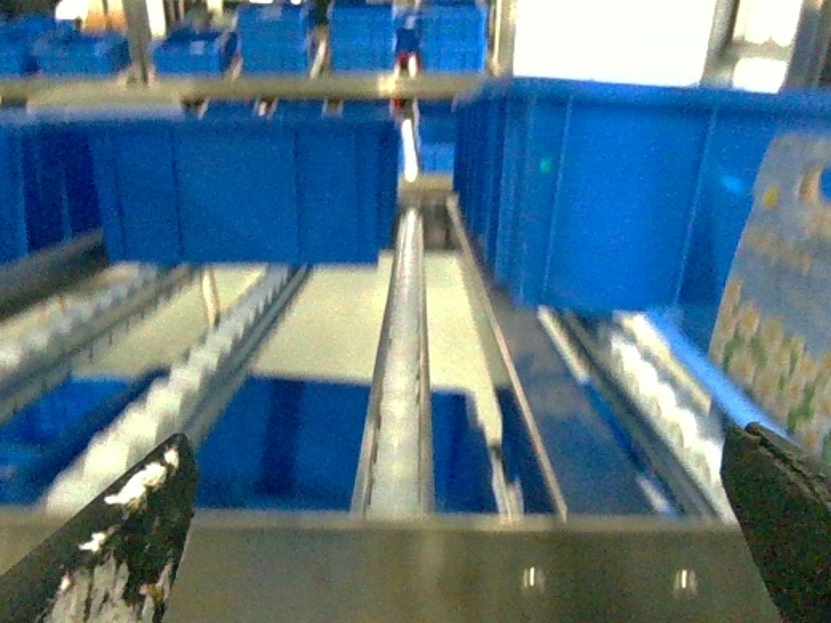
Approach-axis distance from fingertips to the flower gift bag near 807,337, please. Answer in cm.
For the fingertips to be even with the flower gift bag near 807,337, the arm must advance 18.6 cm.
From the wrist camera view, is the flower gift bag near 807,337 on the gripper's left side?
no
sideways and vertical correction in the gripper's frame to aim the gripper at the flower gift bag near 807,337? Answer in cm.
Aligning the claw with the flower gift bag near 807,337 in the tool frame takes 18.8 cm to the right and 10.1 cm down.
